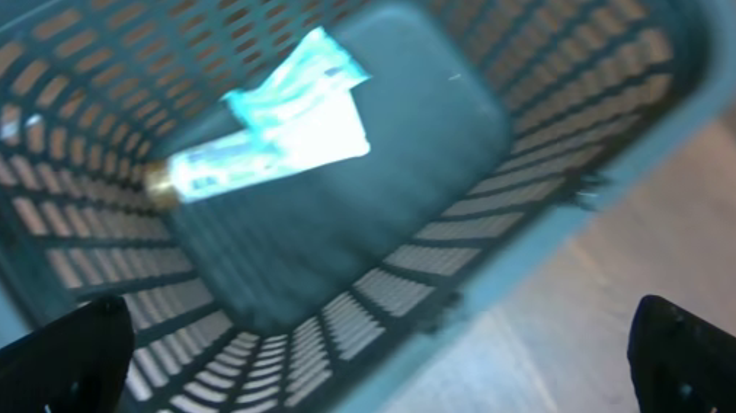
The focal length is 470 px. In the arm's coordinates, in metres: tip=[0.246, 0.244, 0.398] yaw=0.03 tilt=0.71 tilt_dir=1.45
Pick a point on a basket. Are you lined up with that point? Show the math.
Basket: pixel (531, 13)
Spot straight below the gripper: (320, 284)
Gap right in the picture ≈ 0.172 m
Gap up in the picture ≈ 0.230 m
Picture right, in the arm's axes = (cos(yaw), sin(yaw)) = (cos(0.03), sin(0.03)) = (1.000, 0.030)
Picture up, in the arm's axes = (-sin(yaw), cos(yaw)) = (-0.030, 1.000)
Move = gap right × picture right + gap up × picture up = 0.172 × (1.000, 0.030) + 0.230 × (-0.030, 1.000) = (0.165, 0.235) m
Goal = tip + move = (0.246, 0.244) + (0.165, 0.235) = (0.411, 0.479) m
Length of the move = √(0.165² + 0.235²) = 0.287 m
Lined up (within 0.02 m)? 0.287 ≥ 0.02, so no
